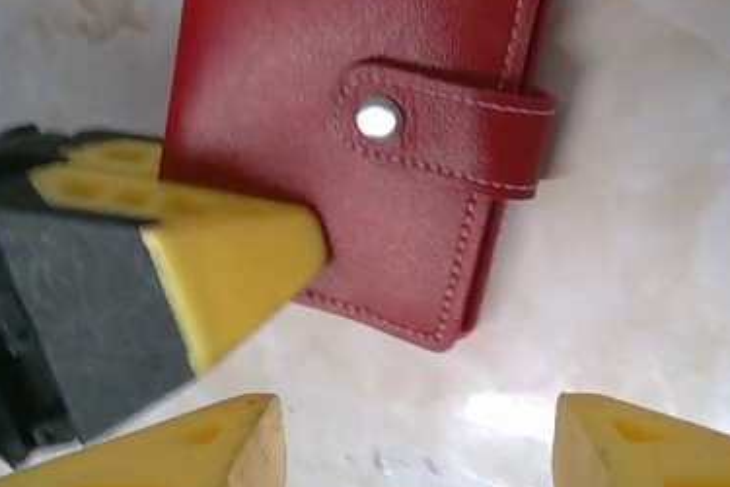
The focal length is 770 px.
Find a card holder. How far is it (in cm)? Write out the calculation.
Location: (359, 37)
Endpoints: (176, 59), (550, 124)
Size in the image = √((550 − 176)² + (124 − 59)²) = 380 px
Real size ≈ 8.2 cm
Distance = focal length × real size ÷ size in the image = 770 × 8.2 ÷ 380 = 16.6 cm
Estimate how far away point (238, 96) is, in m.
0.166
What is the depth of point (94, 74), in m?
0.276
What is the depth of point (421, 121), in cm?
15.4
